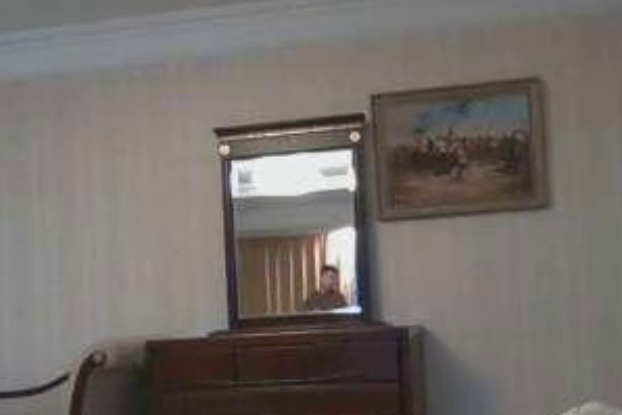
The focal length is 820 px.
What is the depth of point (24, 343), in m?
4.153
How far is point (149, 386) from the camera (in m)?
3.669
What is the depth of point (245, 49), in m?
3.992
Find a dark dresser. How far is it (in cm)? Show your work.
Position in the image: (309, 386)
Opposite edges: (149, 385), (422, 385)
Apparent size = 422 − 149 = 273 px
Real size ≈ 117.4 cm
Distance = focal length × real size / apparent size = 820 × 117.4 / 273 = 352.6 cm
